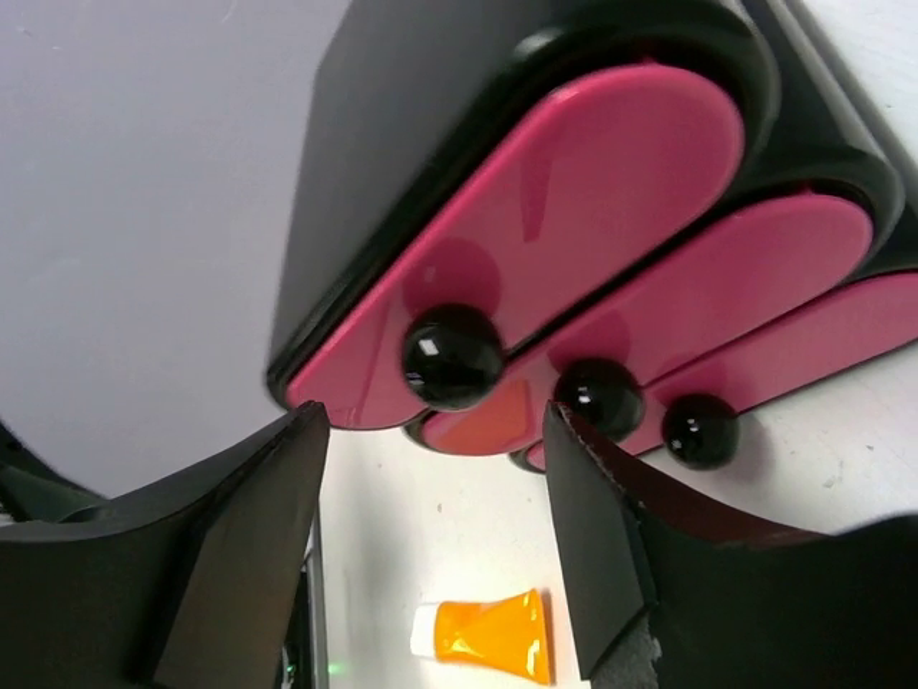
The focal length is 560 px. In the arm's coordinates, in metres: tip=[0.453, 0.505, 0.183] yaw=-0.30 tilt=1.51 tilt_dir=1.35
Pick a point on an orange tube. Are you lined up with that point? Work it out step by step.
Orange tube: at (502, 635)
Where the gripper would land, going straight down: (756, 518)
Offset right in the image ≈ -0.152 m
Offset up in the image ≈ -0.028 m
Image right, in the arm's axes = (cos(yaw), sin(yaw)) = (cos(-0.30), sin(-0.30)) = (0.955, -0.296)
Image up, in the arm's axes = (-sin(yaw), cos(yaw)) = (0.296, 0.955)
Move = offset right · image right + offset up · image up = -0.152 · (0.955, -0.296) + (-0.028) · (0.296, 0.955) = (-0.153, 0.018) m
Target = tip + move = (0.453, 0.505) + (-0.153, 0.018) = (0.300, 0.523) m
Length of the move = √((-0.153)² + 0.018²) = 0.154 m
Lined up (within 0.02 m)? 0.154 ≥ 0.02, so no
